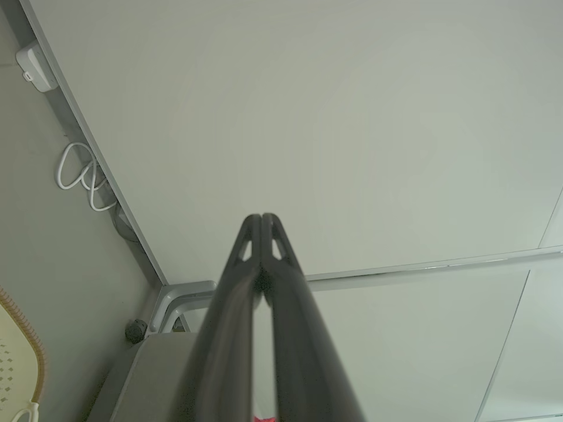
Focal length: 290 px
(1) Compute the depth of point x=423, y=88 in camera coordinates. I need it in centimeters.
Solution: 62.5cm
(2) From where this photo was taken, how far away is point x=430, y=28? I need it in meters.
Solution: 0.561m
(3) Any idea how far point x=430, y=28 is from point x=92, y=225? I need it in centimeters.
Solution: 92.3cm
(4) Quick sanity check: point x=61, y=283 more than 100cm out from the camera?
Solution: no
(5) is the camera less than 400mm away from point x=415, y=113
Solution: no
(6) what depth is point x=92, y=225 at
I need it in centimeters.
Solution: 74.4cm
